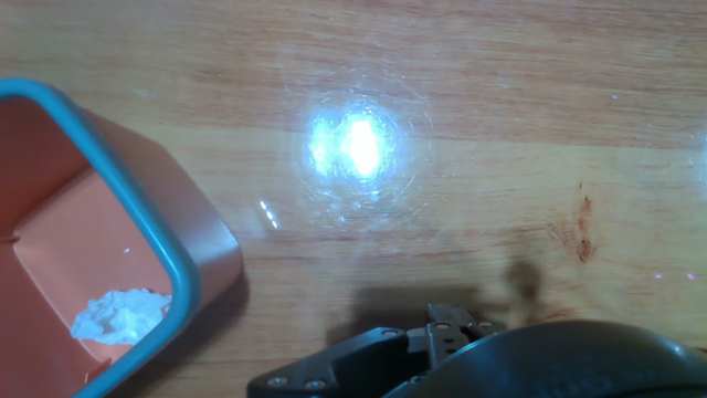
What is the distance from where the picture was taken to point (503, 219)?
39.6 centimetres

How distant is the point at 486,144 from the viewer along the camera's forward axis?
397 mm

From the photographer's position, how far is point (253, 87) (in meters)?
0.40

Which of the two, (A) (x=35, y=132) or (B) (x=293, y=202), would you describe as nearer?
(A) (x=35, y=132)

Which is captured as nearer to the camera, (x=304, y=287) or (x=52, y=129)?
(x=52, y=129)

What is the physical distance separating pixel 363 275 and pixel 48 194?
253 mm

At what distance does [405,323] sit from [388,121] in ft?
0.53

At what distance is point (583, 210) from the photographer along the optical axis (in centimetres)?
39.5

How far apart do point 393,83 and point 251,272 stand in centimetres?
18.8

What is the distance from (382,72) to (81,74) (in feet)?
0.79

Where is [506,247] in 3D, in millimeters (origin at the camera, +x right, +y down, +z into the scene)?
(115, 36, 395)

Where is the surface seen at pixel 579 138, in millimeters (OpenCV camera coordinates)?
(173, -49, 396)

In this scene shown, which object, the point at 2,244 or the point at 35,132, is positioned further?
the point at 2,244

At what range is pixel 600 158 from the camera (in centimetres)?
39.6

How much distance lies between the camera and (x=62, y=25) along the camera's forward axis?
40.1 cm

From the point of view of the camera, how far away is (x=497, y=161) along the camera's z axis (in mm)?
396

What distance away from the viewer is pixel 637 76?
1.300 ft

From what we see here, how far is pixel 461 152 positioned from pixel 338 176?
9.9cm

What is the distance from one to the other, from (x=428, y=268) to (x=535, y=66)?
18.0 cm

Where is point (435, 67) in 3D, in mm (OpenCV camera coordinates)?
(60, -106, 398)

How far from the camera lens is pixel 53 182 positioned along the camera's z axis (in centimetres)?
38.1
